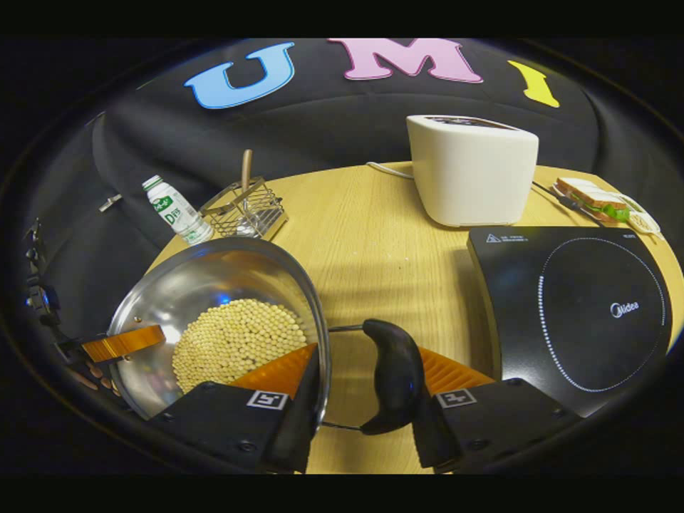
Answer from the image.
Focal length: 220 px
In this image, the depth of point [378, 123] is roughly 500 mm.
From where the picture was taken, point [497, 380] is about 88 mm away.
The distance from the camera to point [501, 216] comes out to 213 mm.
